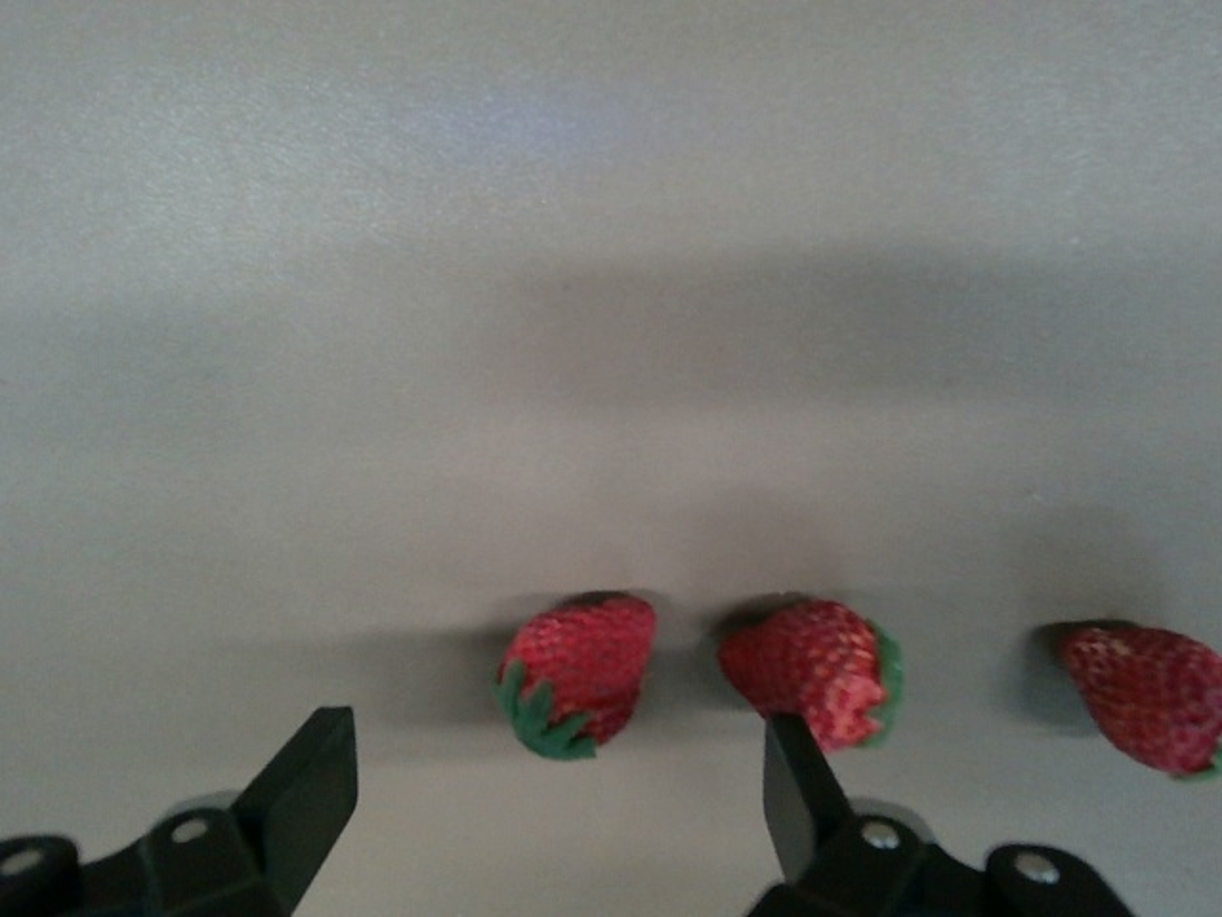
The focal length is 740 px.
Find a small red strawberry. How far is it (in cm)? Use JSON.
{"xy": [812, 660], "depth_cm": 15.7}
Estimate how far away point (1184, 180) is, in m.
0.15
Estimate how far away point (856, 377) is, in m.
0.16
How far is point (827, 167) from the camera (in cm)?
14.7
